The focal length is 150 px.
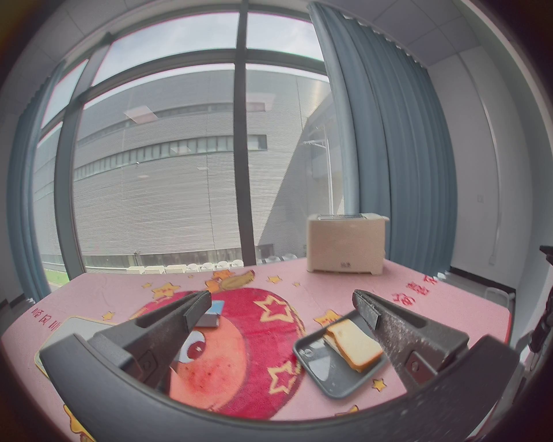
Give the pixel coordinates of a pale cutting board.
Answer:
(67, 333)

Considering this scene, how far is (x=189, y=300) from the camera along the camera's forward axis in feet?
0.263

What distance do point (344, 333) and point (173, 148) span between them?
1049mm

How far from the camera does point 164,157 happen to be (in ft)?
2.315

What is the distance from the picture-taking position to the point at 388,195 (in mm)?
707

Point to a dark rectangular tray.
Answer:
(319, 368)

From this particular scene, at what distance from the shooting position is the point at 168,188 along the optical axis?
73.6 centimetres

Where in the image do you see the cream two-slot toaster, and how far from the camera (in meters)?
(346,243), 0.388 meters

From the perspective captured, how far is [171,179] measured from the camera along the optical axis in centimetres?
73.2

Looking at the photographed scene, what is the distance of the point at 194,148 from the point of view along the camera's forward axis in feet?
2.415

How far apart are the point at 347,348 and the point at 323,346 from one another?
0.120 feet

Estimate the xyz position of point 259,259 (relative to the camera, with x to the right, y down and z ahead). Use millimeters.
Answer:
(-98, 225, 866)

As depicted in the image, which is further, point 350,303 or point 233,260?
point 233,260

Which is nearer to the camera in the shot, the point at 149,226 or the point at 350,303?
the point at 350,303

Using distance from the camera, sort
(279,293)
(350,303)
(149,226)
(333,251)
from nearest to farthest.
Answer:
(350,303)
(279,293)
(333,251)
(149,226)

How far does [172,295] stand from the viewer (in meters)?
0.320

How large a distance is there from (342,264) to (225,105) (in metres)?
1.009

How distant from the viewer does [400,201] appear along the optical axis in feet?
2.715

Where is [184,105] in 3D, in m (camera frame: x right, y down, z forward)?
(-0.555, -0.703, 0.680)

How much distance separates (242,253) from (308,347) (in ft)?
2.090
